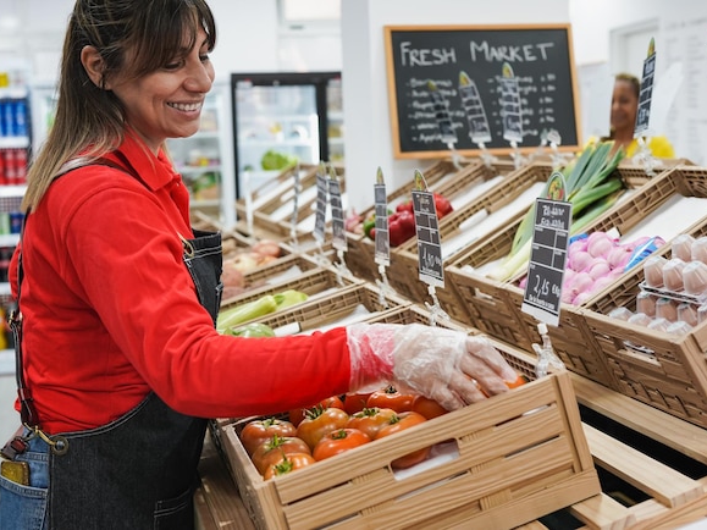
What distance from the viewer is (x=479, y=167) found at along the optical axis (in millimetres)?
3630

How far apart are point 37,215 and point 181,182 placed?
0.39 metres

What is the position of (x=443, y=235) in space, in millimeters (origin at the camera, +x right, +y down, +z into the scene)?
(328, -108, 3068)

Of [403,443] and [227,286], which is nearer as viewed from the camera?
[403,443]

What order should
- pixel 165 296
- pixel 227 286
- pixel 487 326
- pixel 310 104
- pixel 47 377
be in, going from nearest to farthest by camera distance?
pixel 165 296
pixel 47 377
pixel 487 326
pixel 227 286
pixel 310 104

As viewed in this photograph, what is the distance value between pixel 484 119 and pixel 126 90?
239cm

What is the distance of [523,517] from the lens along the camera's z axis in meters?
1.41

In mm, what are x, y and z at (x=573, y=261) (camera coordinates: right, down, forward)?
(568, -8, 2183)

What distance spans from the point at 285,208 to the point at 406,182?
1.21 metres

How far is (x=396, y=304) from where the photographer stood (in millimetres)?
2278

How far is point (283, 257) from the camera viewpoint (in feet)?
12.0

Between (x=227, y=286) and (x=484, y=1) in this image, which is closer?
(x=227, y=286)

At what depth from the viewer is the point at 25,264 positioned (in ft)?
4.99

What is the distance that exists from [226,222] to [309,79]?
1.83m

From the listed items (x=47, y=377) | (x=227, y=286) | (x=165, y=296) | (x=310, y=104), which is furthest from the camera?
(x=310, y=104)

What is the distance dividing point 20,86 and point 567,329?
6.93 m

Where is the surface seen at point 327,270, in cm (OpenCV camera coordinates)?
(-9, 2, 302)

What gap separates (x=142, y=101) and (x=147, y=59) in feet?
0.32

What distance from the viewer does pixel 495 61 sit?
4335mm

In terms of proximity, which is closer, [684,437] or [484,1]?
[684,437]

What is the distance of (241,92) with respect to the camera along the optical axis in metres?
9.49

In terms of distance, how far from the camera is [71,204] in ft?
4.37

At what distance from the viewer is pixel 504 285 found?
2.09 m
